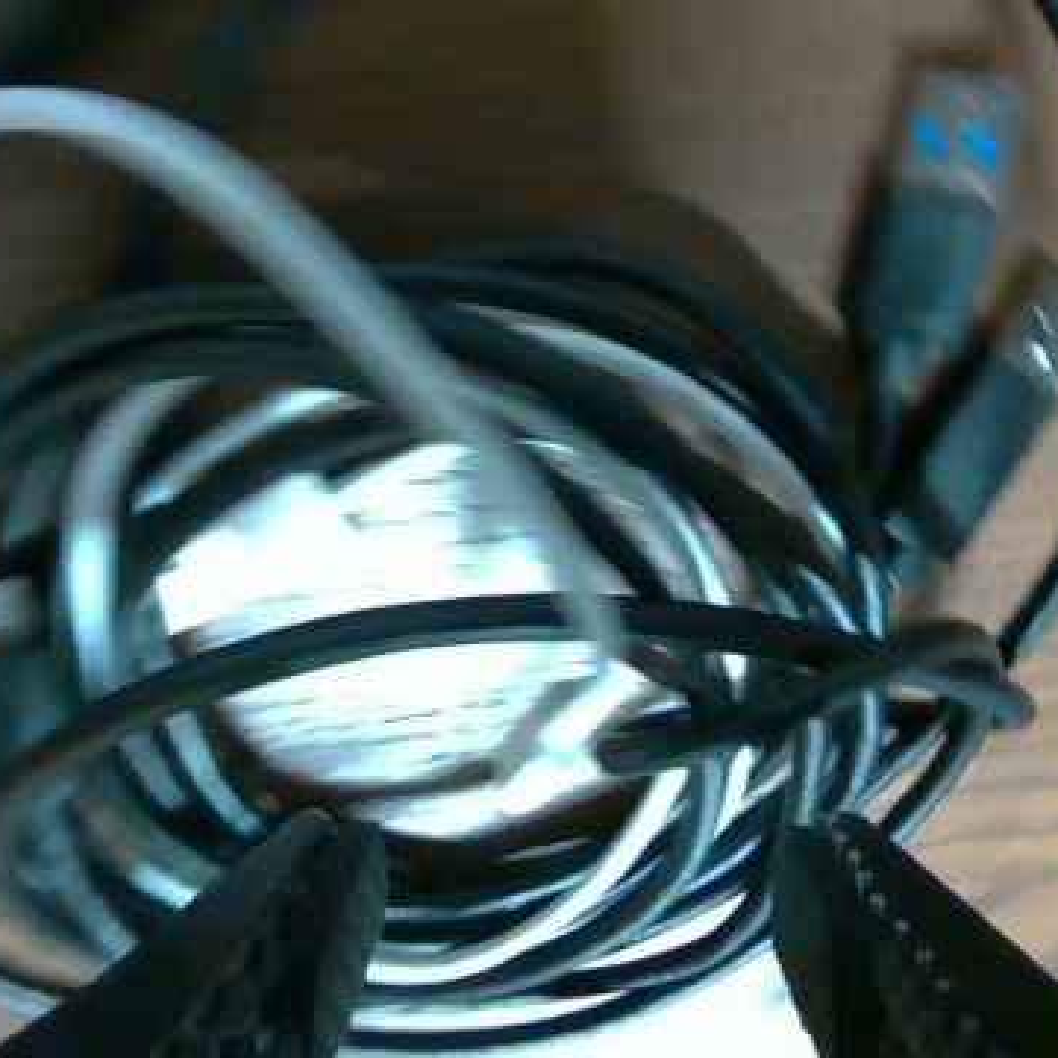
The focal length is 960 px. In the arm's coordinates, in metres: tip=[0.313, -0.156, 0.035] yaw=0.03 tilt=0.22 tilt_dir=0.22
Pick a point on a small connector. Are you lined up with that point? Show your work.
Small connector: at (1006, 398)
Where the gripper would land: (506, 648)
Offset right in the picture: about 0.070 m
Offset up in the picture: about 0.033 m
Picture right, in the arm's axes = (cos(yaw), sin(yaw)) = (cos(0.03), sin(0.03)) = (1.000, 0.030)
Picture up, in the arm's axes = (-sin(yaw), cos(yaw)) = (-0.030, 1.000)
Move = offset right * picture right + offset up * picture up = 0.070 * (1.000, 0.030) + 0.033 * (-0.030, 1.000) = (0.069, 0.035) m
New position = tip + move = (0.313, -0.156) + (0.069, 0.035) = (0.382, -0.121) m
Distance to move = sqrt(0.069^2 + 0.035^2) = 0.077 m
Lined up (within 0.02 m)? 0.077 >= 0.02, so no
